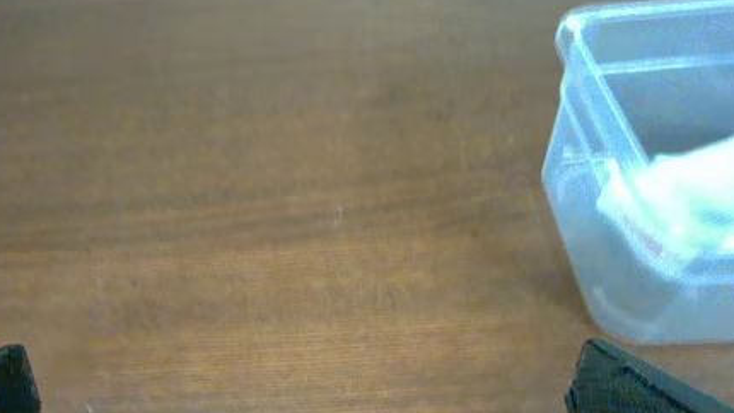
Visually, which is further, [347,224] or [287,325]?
[347,224]

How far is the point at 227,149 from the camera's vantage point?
1.154ft

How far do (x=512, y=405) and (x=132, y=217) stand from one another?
228mm

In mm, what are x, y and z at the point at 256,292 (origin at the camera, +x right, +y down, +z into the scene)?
(-58, 45, 289)

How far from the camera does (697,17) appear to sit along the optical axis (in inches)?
10.54

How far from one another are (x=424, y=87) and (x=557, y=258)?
0.487 ft

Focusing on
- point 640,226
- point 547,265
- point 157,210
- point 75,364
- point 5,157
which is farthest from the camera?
point 5,157

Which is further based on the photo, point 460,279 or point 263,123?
point 263,123

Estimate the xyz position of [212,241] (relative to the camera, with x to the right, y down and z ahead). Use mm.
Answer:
(-88, 20, 308)

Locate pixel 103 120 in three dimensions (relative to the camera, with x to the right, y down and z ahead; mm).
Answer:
(-185, -60, 369)

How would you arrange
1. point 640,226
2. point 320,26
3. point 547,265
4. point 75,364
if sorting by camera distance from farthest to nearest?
1. point 320,26
2. point 547,265
3. point 75,364
4. point 640,226

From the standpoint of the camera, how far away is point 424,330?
0.277 m

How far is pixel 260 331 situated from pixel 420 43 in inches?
9.76

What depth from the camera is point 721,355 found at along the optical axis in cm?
27.0

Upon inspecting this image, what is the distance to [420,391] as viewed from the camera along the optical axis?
259mm

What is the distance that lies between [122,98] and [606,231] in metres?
0.324

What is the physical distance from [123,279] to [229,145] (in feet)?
0.355

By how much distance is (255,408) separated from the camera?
0.831ft

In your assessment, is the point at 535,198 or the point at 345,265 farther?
the point at 535,198

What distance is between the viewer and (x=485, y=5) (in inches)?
17.33

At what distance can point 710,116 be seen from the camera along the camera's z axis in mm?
312

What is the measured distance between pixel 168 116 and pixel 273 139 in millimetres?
81

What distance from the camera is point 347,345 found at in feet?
0.891
